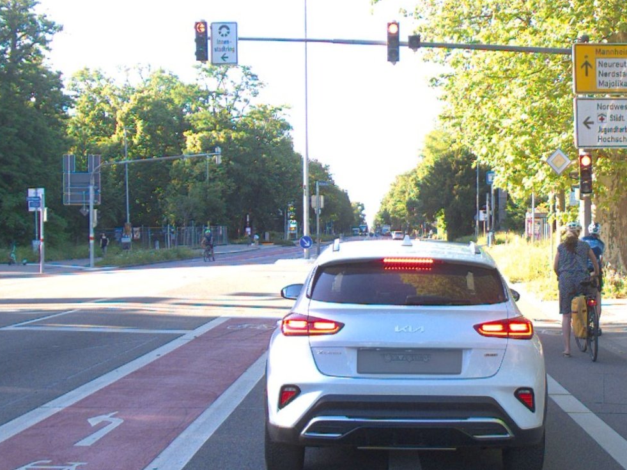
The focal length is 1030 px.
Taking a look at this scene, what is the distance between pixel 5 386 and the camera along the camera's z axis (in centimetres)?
1080

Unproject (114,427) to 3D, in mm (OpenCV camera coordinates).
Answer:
(-1587, 1471, 8493)

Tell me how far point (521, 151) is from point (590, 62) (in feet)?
9.06

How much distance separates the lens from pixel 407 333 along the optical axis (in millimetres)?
6056

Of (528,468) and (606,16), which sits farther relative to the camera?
(606,16)

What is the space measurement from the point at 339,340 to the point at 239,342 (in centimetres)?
881

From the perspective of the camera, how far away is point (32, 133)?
64.9m

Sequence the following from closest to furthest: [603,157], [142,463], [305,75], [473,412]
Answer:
1. [473,412]
2. [142,463]
3. [603,157]
4. [305,75]

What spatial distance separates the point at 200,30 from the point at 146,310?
6.17 metres

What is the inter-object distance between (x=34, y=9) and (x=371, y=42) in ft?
149

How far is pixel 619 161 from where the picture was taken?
25.1 meters

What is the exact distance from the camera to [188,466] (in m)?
6.96

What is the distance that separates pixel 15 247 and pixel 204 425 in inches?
2262

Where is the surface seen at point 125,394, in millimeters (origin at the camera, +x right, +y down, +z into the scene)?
(-1775, 1456, 10086)

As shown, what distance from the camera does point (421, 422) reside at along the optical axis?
19.6 feet

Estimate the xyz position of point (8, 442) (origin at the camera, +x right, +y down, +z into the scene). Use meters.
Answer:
(-2.24, 1.47, 7.93)

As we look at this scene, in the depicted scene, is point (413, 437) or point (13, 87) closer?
point (413, 437)

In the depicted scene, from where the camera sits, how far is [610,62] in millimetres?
21766

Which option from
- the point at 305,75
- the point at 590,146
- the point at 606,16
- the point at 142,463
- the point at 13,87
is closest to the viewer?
the point at 142,463

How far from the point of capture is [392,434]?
237 inches

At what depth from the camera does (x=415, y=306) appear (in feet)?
20.0

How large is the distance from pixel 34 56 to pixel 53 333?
56.3 metres

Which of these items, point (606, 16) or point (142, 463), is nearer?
point (142, 463)
